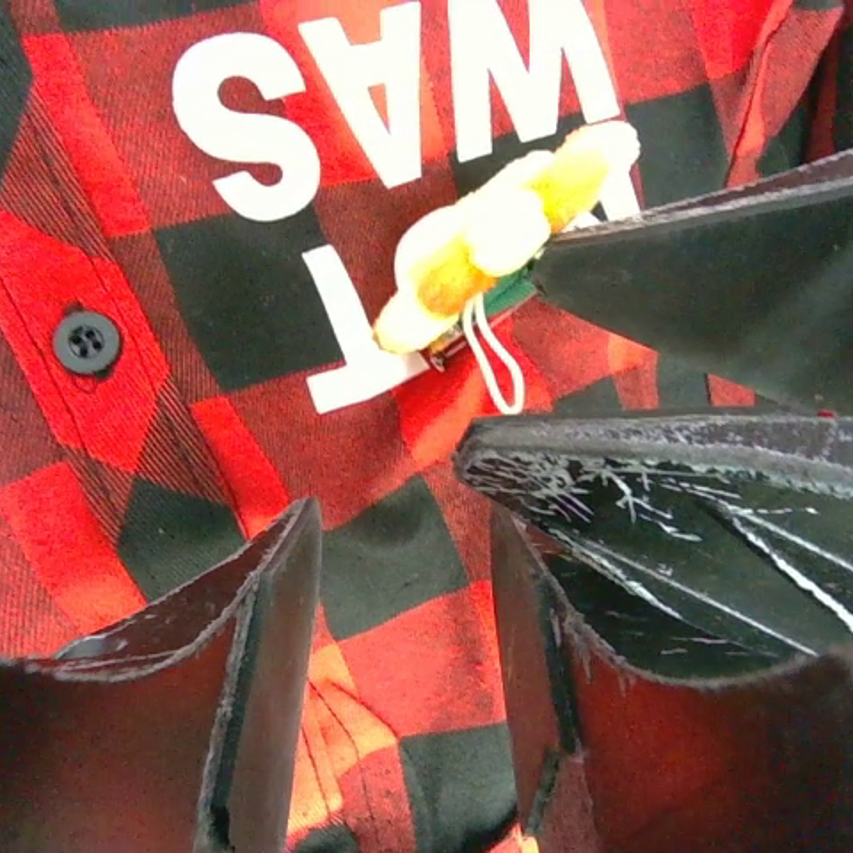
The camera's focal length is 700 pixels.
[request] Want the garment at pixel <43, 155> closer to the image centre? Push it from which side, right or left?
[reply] left
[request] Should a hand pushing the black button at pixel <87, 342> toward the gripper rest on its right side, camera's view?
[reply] no
